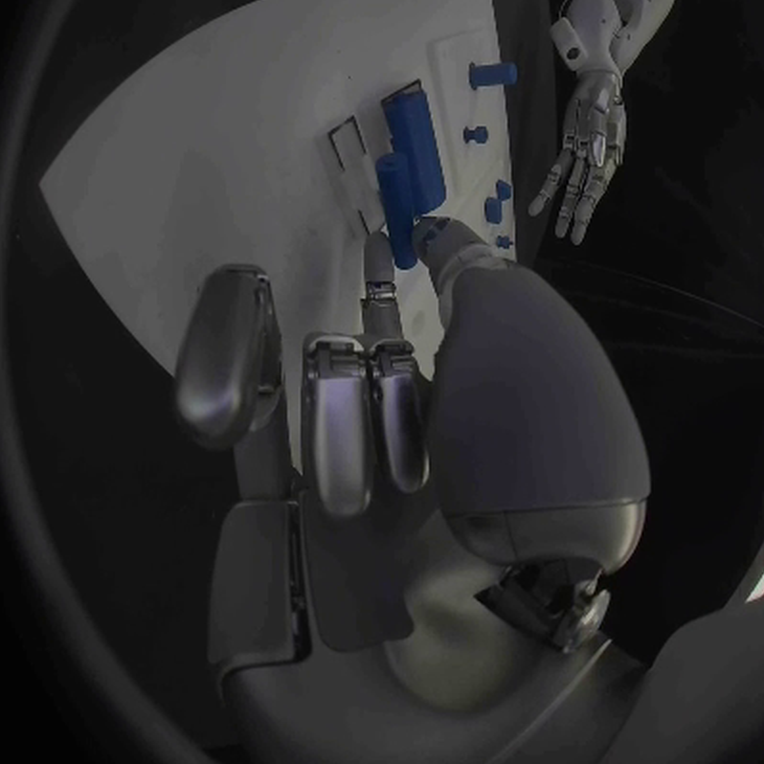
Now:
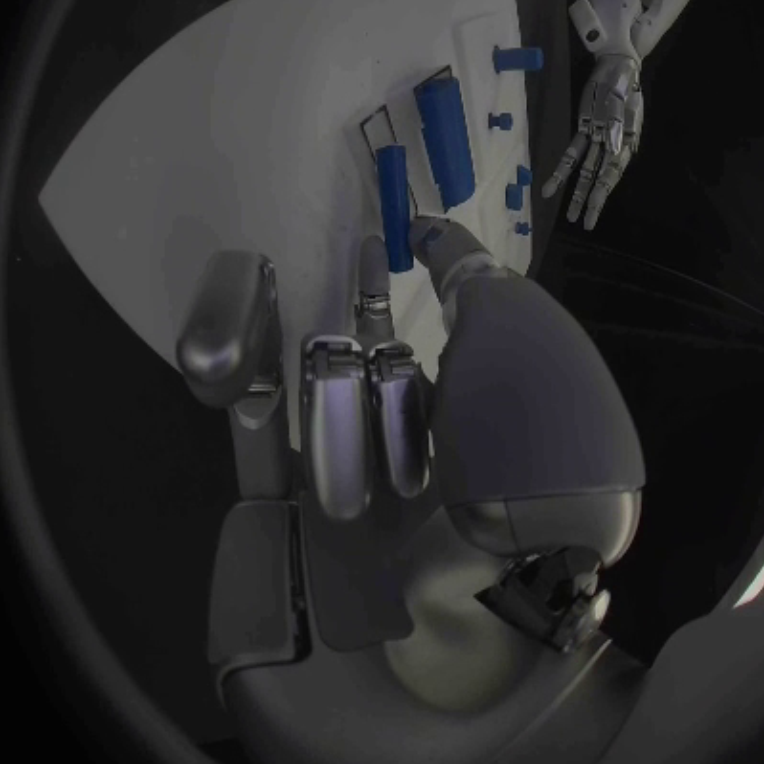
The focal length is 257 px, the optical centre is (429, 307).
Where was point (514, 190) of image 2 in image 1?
[493, 204]
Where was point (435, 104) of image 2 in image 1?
[403, 116]
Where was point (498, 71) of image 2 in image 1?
[475, 87]
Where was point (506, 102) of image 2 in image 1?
[482, 116]
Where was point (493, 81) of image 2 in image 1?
[469, 96]
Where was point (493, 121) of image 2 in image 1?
[468, 135]
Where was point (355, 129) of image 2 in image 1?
[324, 138]
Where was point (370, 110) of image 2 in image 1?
[340, 120]
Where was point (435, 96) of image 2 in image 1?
[403, 108]
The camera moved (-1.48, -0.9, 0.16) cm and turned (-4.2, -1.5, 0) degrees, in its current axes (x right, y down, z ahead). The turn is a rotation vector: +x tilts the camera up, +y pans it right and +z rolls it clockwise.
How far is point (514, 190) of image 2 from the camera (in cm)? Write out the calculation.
Match in image 1: (493, 204)
Lens distortion: too large to triangulate
Estimated depth ≈ 26.4 cm
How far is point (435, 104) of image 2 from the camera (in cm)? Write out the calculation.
Match in image 1: (403, 116)
Lens distortion: too large to triangulate
Estimated depth ≈ 12.3 cm
